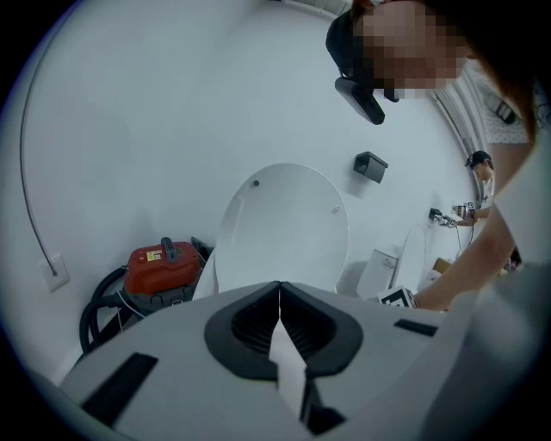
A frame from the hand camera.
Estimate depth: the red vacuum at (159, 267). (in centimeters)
It's roughly 32.6 cm from the lens.
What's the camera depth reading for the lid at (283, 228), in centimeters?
Somewhere near 35.7 cm.
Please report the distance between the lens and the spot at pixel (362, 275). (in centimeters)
About 70.1 cm.
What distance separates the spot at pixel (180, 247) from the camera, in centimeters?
The depth is 46.0 cm.
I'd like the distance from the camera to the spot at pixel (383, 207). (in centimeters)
Approximately 75.7 cm.
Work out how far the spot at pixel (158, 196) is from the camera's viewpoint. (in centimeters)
The spot at pixel (158, 196) sits about 59.2 cm away.
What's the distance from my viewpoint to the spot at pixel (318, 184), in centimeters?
37.1 cm.
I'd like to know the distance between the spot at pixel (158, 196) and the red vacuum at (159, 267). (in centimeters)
I get 49.2 cm.
